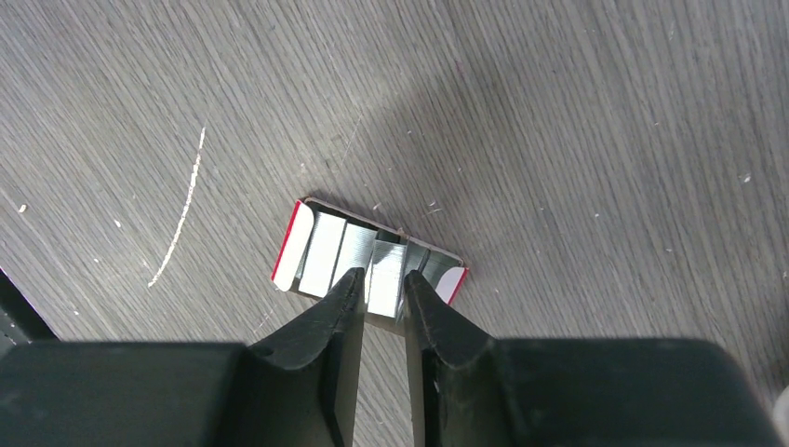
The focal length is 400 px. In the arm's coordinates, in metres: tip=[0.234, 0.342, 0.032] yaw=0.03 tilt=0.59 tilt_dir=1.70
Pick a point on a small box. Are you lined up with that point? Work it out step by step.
Small box: pixel (335, 241)
Going straight down, the gripper lands at: (383, 265)
Error right in the image ≈ -0.019 m
Error up in the image ≈ 0.010 m
Image right, in the arm's axes = (cos(yaw), sin(yaw)) = (cos(0.03), sin(0.03)) = (1.000, 0.030)
Image up, in the arm's axes = (-sin(yaw), cos(yaw)) = (-0.030, 1.000)
Move = error right × image right + error up × image up = -0.019 × (1.000, 0.030) + 0.010 × (-0.030, 1.000) = (-0.019, 0.009) m
Goal = tip + move = (0.234, 0.342) + (-0.019, 0.009) = (0.215, 0.351) m
Distance to move = √((-0.019)² + 0.009²) = 0.021 m
Lined up (within 0.02 m)? 0.021 ≥ 0.02, so no
